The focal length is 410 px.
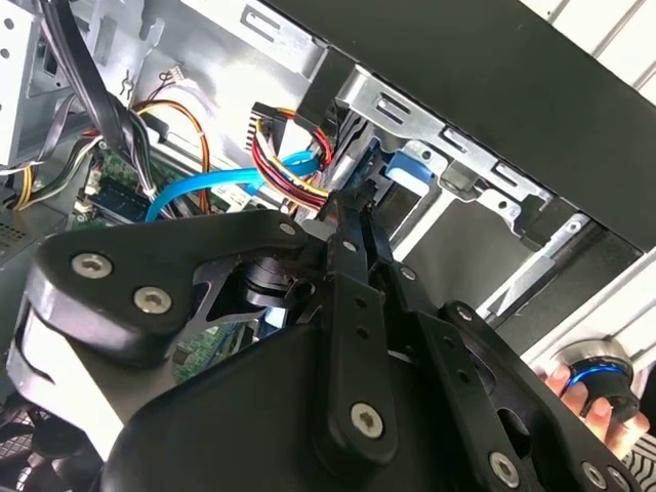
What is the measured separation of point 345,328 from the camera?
0.264 feet

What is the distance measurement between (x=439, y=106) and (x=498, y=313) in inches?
3.53

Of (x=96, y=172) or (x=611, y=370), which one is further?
(x=611, y=370)

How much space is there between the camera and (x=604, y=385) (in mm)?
358

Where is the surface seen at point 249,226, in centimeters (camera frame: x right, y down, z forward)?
(-2.0, -0.5, 10.5)

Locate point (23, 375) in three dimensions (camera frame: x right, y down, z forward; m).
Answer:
(-0.057, 0.025, 0.075)

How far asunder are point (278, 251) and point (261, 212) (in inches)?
0.54

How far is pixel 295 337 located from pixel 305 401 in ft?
0.050

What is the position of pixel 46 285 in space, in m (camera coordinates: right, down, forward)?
(-0.044, 0.007, 0.064)

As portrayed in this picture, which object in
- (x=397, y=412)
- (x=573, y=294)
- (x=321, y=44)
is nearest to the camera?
(x=397, y=412)

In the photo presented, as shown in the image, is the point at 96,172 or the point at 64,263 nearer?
the point at 64,263

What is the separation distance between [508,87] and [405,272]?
6.3 cm

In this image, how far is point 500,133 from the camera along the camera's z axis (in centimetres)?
12.5

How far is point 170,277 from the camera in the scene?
0.077 m

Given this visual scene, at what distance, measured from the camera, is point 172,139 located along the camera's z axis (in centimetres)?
30.5

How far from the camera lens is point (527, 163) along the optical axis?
129mm

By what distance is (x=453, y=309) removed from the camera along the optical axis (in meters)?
0.119

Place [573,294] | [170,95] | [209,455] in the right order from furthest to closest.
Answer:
[170,95] → [573,294] → [209,455]

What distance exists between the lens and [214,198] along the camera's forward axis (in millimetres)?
283

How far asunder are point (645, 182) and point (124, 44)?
10.00 inches

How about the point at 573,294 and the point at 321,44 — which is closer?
the point at 321,44

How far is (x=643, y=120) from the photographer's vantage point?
121 millimetres

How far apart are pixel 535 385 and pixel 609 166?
0.253 feet
